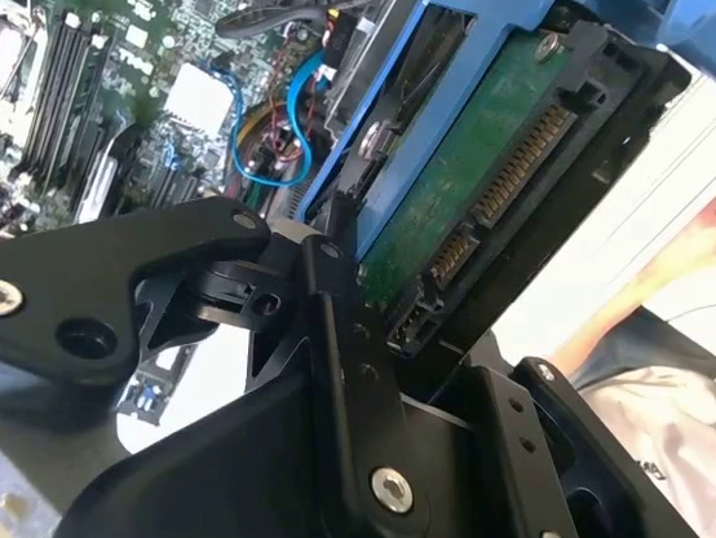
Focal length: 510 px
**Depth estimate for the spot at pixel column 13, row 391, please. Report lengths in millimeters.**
Around 61mm.

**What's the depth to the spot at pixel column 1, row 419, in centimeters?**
Around 6.2cm.

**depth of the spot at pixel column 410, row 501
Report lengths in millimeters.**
Around 65mm.

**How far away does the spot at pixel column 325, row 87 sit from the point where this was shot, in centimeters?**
Around 34.3cm.

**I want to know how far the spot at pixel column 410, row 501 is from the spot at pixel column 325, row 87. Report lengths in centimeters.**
Around 31.8cm.

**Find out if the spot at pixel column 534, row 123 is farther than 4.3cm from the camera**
Yes.

